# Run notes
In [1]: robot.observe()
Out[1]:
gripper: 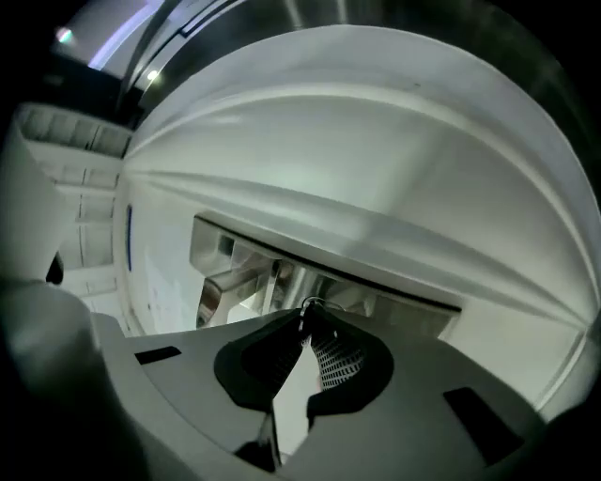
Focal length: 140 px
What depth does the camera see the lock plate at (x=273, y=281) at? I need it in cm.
About 13.2 centimetres.
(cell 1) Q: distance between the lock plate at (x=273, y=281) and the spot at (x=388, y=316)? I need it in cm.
About 10.9 centimetres.
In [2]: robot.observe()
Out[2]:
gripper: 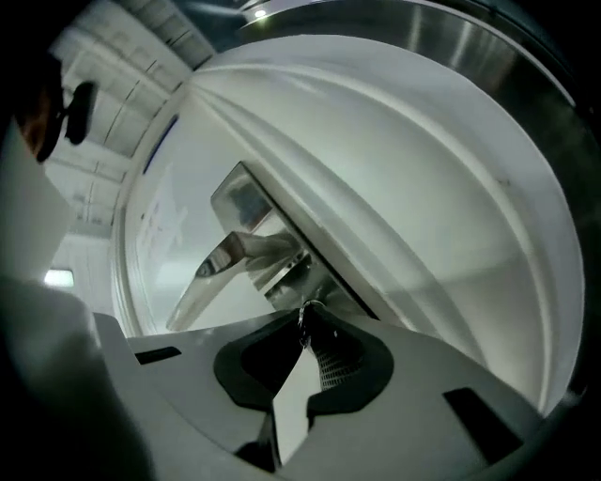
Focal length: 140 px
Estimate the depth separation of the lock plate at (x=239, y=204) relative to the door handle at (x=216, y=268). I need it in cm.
About 7.4 centimetres.
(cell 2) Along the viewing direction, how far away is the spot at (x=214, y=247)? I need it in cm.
About 18.1 centimetres.
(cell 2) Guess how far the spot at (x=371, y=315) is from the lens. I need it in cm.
About 10.6 centimetres.
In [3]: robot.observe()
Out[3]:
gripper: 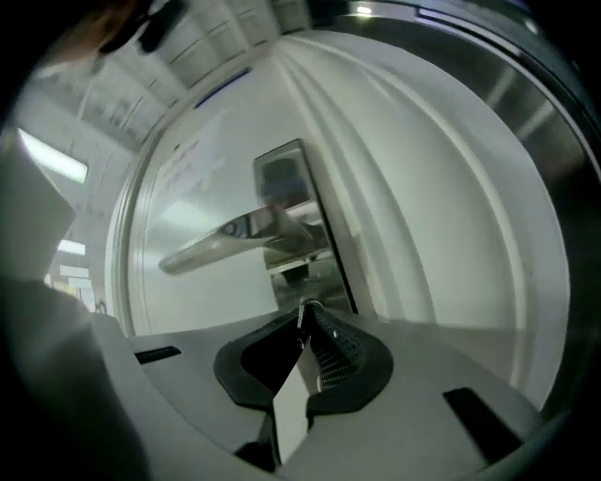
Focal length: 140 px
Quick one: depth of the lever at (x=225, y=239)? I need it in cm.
About 8.7 centimetres.
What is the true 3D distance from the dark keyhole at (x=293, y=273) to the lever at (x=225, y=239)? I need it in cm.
About 6.7 centimetres.
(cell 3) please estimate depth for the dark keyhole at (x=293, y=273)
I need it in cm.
About 12.8 centimetres.
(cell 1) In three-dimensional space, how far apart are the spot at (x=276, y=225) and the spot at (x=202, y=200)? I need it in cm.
About 9.8 centimetres.
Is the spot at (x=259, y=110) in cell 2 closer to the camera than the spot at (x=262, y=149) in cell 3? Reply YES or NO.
YES.
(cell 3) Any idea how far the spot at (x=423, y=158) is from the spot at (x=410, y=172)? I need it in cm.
About 1.7 centimetres.
